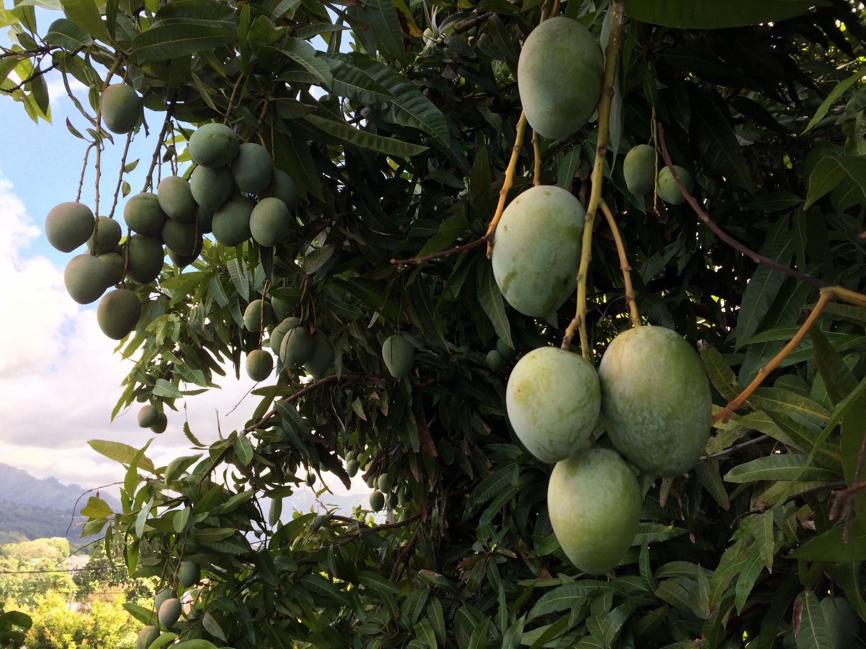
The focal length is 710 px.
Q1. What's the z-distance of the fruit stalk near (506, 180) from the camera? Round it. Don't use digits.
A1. fifty-nine centimetres

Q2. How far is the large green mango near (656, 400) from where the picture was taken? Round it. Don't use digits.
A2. fifty-three centimetres

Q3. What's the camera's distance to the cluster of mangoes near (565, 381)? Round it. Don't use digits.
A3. fifty-four centimetres

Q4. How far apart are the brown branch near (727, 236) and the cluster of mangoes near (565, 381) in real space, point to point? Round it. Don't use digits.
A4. sixteen centimetres

